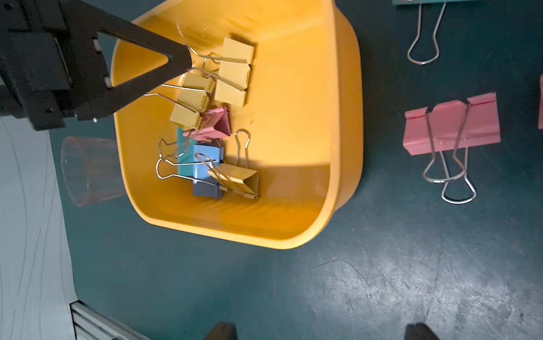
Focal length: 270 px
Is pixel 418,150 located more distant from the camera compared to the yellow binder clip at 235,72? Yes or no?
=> no
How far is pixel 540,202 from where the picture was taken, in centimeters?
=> I'd estimate 13.0 cm.
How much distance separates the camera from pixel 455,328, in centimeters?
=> The camera is 16.0 cm from pixel 455,328.
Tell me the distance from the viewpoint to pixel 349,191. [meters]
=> The depth is 0.168 m.
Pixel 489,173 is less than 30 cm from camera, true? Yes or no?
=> yes
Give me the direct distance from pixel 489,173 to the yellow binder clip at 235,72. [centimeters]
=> They're about 21.7 cm apart.
